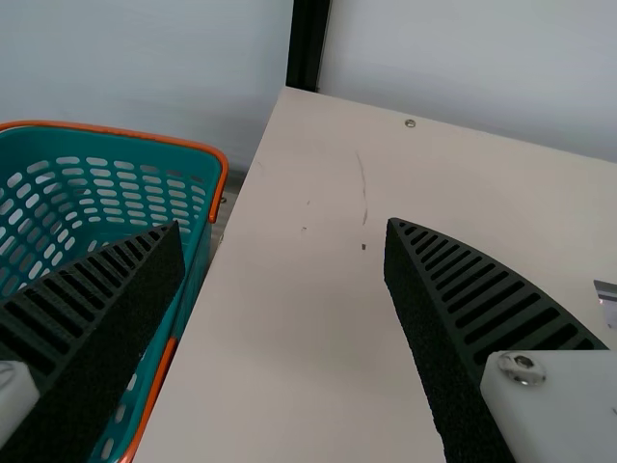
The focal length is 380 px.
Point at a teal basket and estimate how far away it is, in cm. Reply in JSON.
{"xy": [84, 187], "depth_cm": 51.6}
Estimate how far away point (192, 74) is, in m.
0.56
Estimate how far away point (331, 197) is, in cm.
38.7
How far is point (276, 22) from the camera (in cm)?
47.9
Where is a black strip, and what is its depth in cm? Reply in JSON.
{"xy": [309, 19], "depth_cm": 42.5}
